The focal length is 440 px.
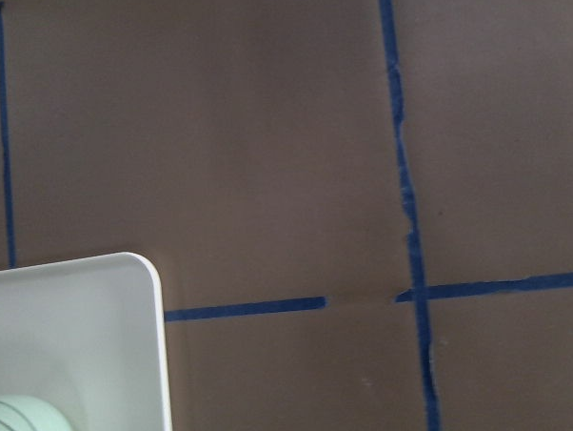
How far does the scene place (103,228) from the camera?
420mm

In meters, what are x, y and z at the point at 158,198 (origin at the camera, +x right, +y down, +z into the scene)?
(-0.117, -0.015, 0.404)

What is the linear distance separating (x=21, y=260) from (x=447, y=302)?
0.41 meters

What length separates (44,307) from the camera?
1.422ft

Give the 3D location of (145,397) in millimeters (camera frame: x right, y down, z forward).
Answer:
(-126, 161, 393)

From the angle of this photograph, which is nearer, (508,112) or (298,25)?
(508,112)

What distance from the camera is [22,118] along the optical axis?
0.46 meters

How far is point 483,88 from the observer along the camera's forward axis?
12.73 inches

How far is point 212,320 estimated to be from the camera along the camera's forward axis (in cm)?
38.1

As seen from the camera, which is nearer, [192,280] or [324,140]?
[324,140]

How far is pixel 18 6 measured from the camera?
47.1 centimetres

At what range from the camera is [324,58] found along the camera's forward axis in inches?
14.27

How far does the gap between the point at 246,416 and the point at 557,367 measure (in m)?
0.24

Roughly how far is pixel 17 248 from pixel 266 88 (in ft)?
0.99

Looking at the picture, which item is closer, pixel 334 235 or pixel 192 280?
pixel 334 235

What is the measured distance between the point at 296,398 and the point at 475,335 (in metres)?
0.15

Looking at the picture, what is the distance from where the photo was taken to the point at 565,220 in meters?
0.30

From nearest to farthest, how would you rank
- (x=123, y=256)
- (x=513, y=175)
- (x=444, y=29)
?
(x=513, y=175) → (x=444, y=29) → (x=123, y=256)

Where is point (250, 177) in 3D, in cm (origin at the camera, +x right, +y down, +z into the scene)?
(-3.1, -3.2, 37.7)

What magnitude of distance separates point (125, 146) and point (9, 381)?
0.26m

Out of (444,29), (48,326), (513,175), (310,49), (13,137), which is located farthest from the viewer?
(13,137)

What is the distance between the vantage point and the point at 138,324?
0.40 m

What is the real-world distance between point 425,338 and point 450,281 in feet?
0.15
